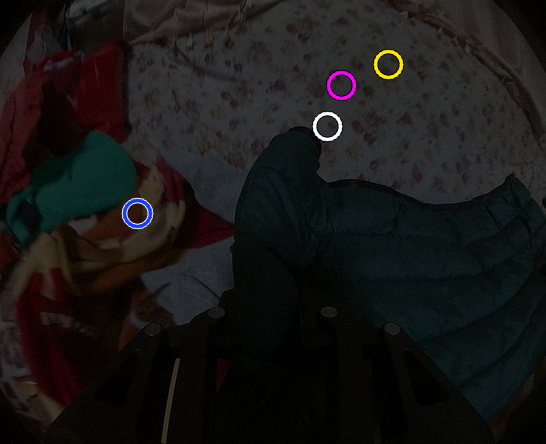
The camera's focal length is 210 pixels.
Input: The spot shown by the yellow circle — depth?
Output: 266 mm
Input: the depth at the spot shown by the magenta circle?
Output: 304 mm
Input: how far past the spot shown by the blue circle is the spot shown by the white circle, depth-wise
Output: 103 mm
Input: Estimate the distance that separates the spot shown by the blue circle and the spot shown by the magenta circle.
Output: 384 mm
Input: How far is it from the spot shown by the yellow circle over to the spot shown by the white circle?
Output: 194 mm
